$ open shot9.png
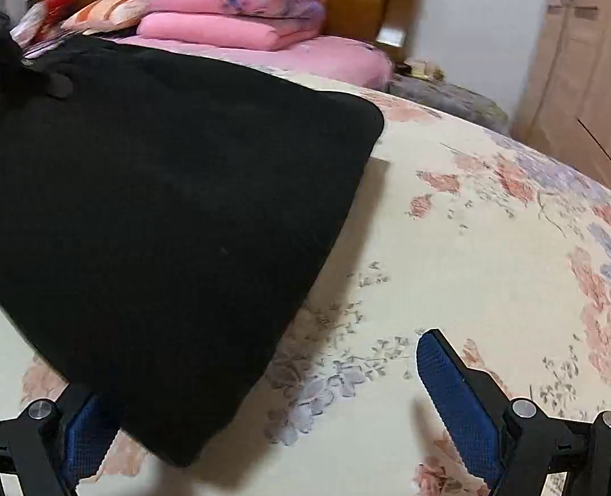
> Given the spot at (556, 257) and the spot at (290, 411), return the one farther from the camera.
the spot at (556, 257)
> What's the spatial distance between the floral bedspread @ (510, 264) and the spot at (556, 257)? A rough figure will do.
3 inches
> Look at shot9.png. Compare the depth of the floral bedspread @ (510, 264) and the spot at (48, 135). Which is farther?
the floral bedspread @ (510, 264)
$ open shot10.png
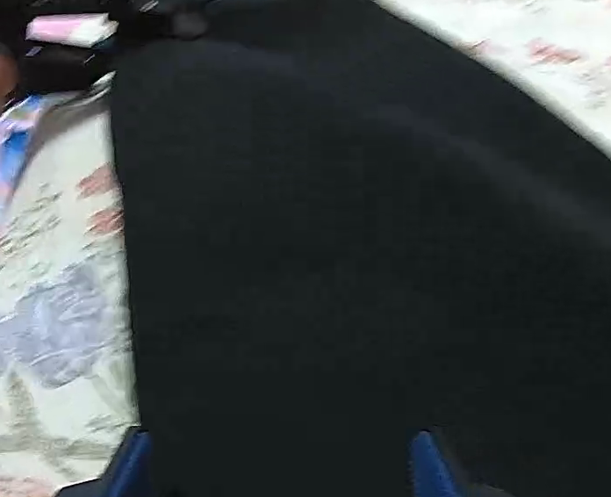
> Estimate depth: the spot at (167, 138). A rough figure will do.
9 inches
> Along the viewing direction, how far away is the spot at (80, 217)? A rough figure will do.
9 inches
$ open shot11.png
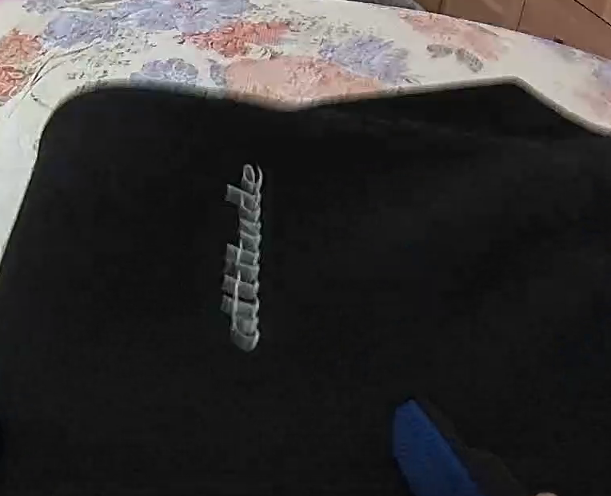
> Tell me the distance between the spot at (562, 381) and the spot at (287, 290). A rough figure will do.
4 inches
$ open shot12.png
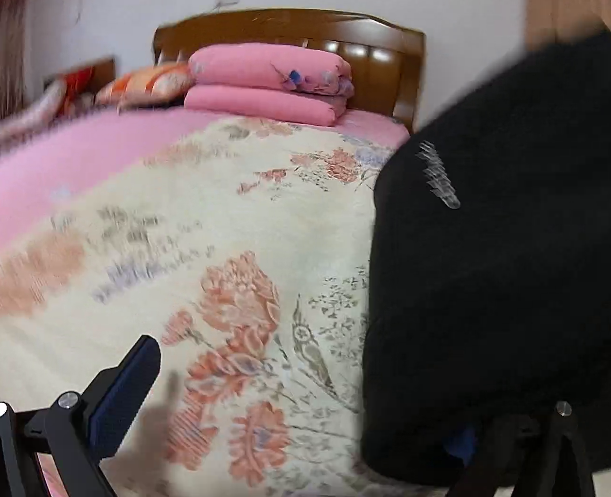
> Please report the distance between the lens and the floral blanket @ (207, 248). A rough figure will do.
8 inches
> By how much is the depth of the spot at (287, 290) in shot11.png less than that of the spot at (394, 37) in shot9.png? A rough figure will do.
48 inches
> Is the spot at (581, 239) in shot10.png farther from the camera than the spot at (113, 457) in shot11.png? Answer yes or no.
yes
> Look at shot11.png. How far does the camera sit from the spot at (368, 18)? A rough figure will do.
17 inches
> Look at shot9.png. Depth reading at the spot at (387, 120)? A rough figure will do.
16 inches
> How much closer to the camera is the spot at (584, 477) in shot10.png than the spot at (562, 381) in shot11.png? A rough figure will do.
1 inch
